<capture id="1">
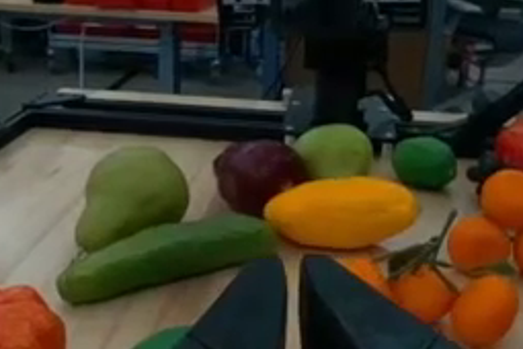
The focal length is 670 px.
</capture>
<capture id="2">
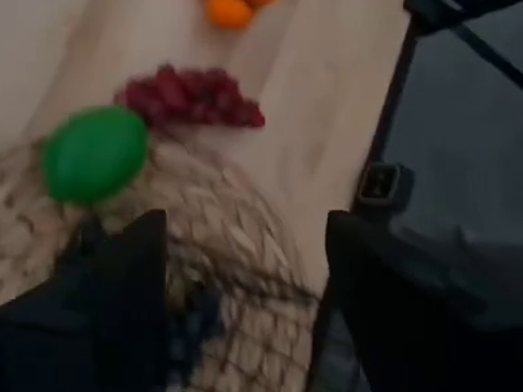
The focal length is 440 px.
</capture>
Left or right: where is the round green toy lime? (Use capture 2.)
left
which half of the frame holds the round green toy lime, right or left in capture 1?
right
